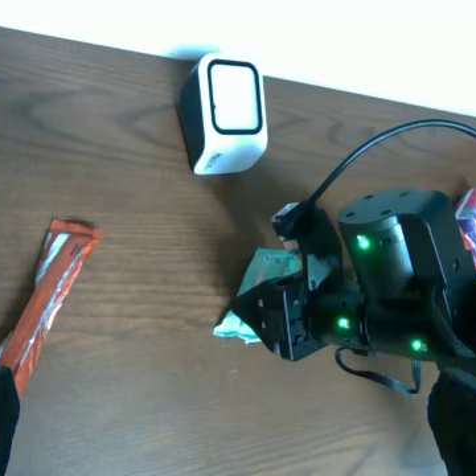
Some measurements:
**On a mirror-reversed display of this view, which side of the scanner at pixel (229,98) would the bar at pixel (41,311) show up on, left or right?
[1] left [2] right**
[2]

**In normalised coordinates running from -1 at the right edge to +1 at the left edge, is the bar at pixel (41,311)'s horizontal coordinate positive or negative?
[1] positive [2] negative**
[1]

